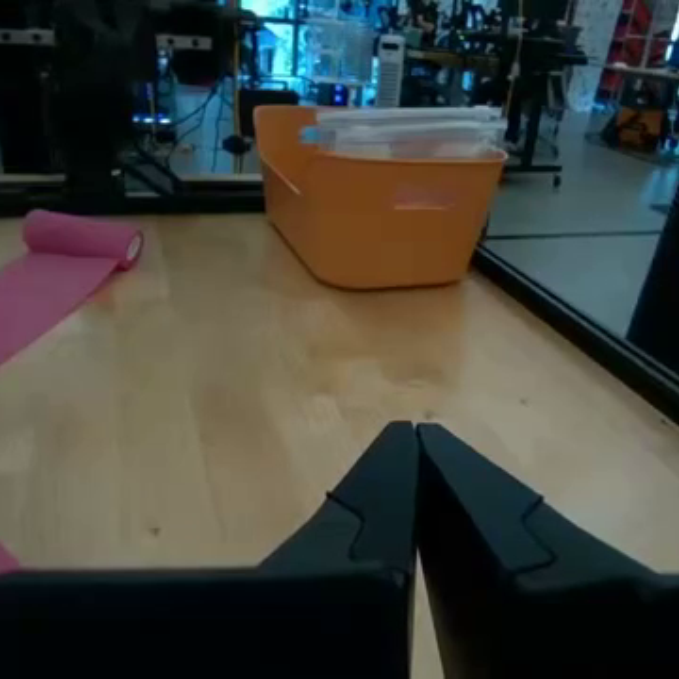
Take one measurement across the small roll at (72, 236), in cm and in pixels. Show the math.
Real size ≈ 10.7 cm
Edge pixels: (23, 228), (140, 249)
Apparent size = √((140 − 23)² + (249 − 228)²) = 119 px
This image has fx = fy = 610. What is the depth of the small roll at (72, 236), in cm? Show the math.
Distance = focal length × real size ÷ apparent size = 610 × 10.7 ÷ 119 = 54.8 cm
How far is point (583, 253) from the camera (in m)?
3.232
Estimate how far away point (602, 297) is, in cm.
274.3
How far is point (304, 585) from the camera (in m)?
0.035
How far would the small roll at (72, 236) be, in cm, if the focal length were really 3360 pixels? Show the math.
Distance = focal length × real size ÷ apparent size = 3360 × 10.7 ÷ 119 = 302.1 cm
